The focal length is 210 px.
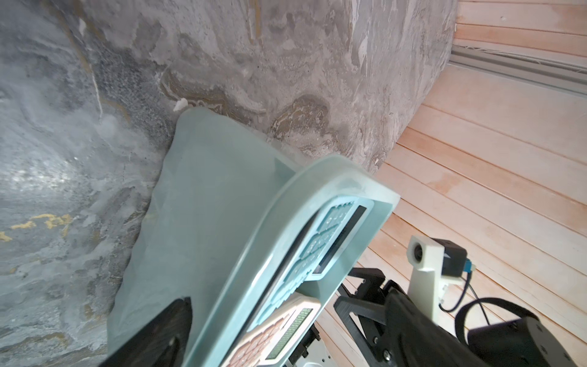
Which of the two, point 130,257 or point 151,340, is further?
point 130,257

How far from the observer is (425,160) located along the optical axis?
0.619m

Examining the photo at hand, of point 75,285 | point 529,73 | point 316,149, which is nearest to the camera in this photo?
point 75,285

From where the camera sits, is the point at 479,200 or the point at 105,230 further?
the point at 479,200

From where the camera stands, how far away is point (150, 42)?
13.1 centimetres

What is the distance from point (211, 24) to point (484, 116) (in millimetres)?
705

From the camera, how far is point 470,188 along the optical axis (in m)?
0.563

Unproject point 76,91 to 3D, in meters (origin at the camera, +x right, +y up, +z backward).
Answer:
(-0.124, 0.053, -0.120)

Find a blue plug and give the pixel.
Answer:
(469,265)

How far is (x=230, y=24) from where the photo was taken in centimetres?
15.7

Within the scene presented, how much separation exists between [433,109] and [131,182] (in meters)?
0.741

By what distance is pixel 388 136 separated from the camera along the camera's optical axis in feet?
1.795

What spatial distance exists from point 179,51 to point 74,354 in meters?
0.303

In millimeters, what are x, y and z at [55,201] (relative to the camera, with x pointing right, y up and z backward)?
(-159, -9, -140)

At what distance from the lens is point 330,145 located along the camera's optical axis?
35.5 cm

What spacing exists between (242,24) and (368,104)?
10.95 inches

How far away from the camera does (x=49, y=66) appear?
10.9cm

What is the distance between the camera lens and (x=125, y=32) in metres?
0.121
